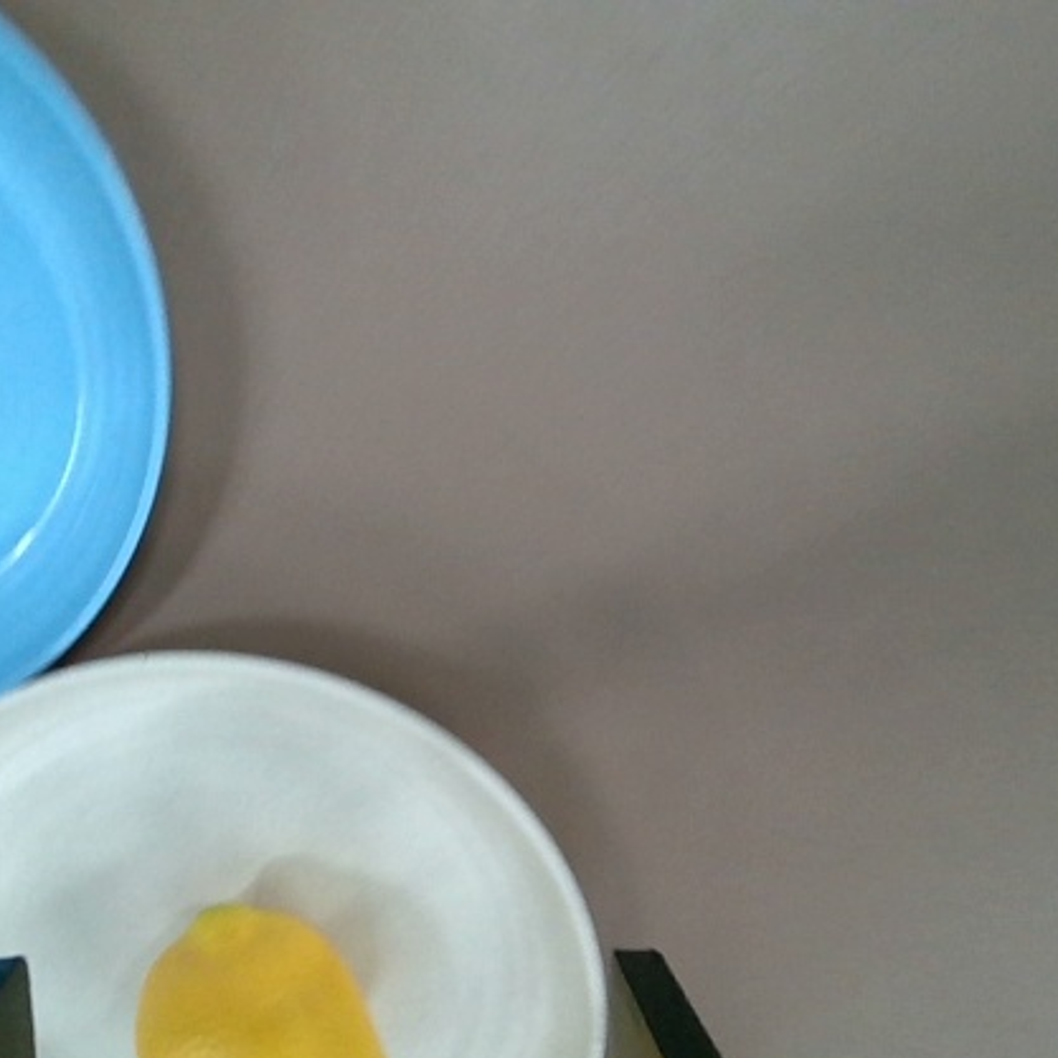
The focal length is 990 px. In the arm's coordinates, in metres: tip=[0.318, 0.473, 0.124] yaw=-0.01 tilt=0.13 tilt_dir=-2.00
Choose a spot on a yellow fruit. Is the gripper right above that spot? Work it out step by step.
Yellow fruit: at (260, 1046)
Spot straight below the gripper: (361, 752)
Gap right in the image ≈ -0.024 m
Gap up in the image ≈ -0.066 m
Image right, in the arm's axes = (cos(yaw), sin(yaw)) = (cos(-0.01), sin(-0.01)) = (1.000, -0.010)
Image up, in the arm's axes = (-sin(yaw), cos(yaw)) = (0.010, 1.000)
Move = gap right × image right + gap up × image up = -0.024 × (1.000, -0.010) + (-0.066) × (0.010, 1.000) = (-0.025, -0.066) m
Goal = tip + move = (0.318, 0.473) + (-0.025, -0.066) = (0.293, 0.407) m
Length of the move = √((-0.025)² + (-0.066)²) = 0.071 m
Lined up (within 0.02 m)? 0.071 ≥ 0.02, so no
